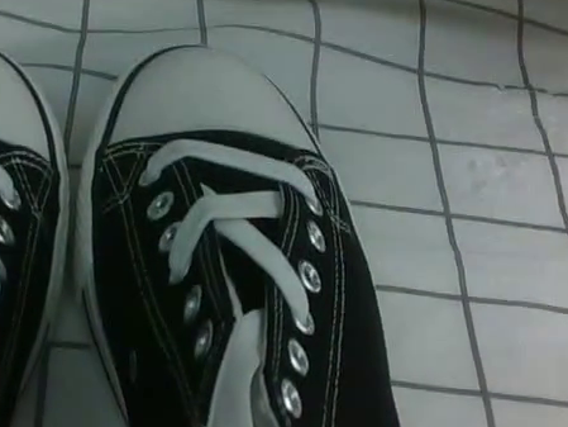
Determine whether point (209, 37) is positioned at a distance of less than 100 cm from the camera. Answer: yes
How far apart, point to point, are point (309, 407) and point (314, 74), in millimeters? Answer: That's roughly 214 mm.
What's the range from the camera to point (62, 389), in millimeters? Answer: I'd estimate 341 mm.
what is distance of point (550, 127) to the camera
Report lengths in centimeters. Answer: The camera is 49.1 cm from point (550, 127).
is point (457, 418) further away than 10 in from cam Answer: yes
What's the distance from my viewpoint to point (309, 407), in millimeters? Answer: Depth: 285 mm.
